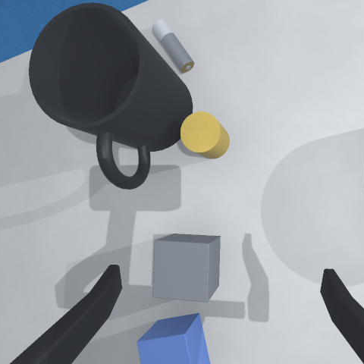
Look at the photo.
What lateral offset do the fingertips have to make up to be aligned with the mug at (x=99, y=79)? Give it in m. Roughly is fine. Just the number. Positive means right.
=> -0.10
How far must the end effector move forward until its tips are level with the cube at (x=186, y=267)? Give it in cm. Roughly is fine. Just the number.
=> 9
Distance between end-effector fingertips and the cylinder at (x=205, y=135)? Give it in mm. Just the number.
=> 134
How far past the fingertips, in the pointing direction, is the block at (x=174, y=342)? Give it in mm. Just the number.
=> 66
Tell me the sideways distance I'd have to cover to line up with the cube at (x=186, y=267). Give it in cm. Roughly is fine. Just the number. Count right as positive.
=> -3
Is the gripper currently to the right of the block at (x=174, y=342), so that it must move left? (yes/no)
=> yes
